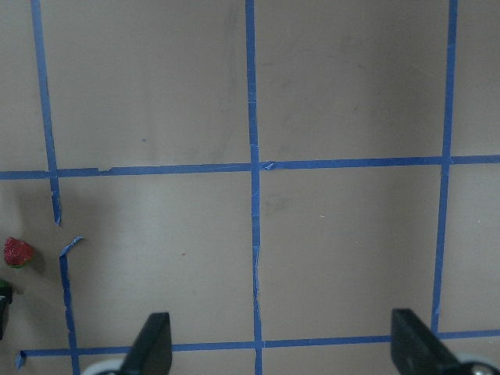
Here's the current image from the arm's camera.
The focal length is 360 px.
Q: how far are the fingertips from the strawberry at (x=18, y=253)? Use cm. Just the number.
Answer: 38.8
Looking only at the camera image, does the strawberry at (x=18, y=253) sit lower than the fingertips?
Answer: no
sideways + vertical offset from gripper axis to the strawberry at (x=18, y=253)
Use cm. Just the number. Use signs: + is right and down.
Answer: [-28.7, 4.5]
